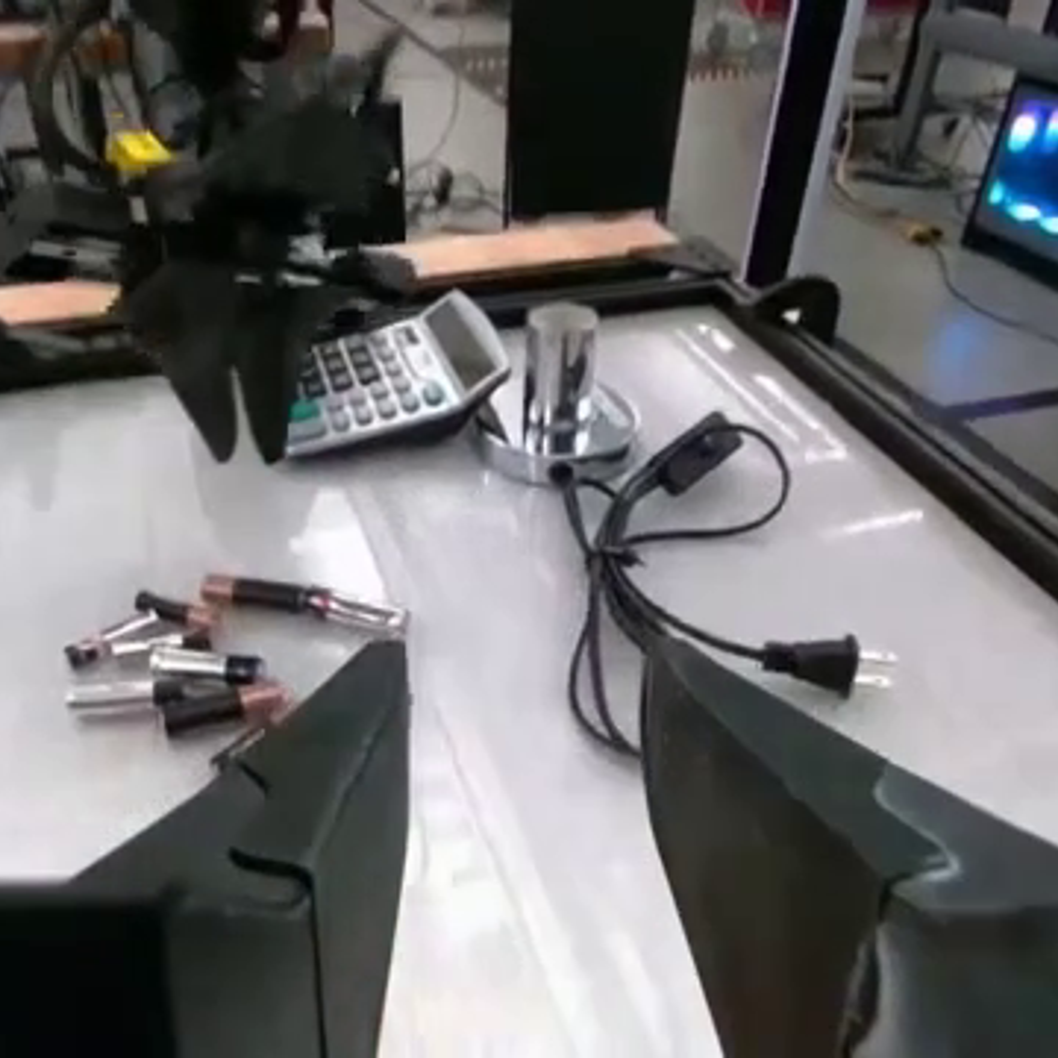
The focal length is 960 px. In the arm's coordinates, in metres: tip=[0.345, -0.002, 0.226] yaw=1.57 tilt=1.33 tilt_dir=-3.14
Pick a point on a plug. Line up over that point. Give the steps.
Plug: pixel (821, 662)
Going straight down, the gripper lands: below the image
Gap right in the image: about 0.137 m
Gap up in the image: about 0.213 m
Image right, in the arm's axes = (cos(yaw), sin(yaw)) = (cos(1.57), sin(1.57)) = (0.001, 1.000)
Image up, in the arm's axes = (-sin(yaw), cos(yaw)) = (-1.000, 0.001)
Move = gap right * image right + gap up * image up = 0.137 * (0.001, 1.000) + 0.213 * (-1.000, 0.001) = (-0.213, 0.137) m
Target = tip + move = (0.345, -0.002) + (-0.213, 0.137) = (0.132, 0.135) m
Distance to move = sqrt((-0.213)^2 + 0.137^2) = 0.253 m
Lined up before moving (within 0.02 m)? 0.253 >= 0.02, so no
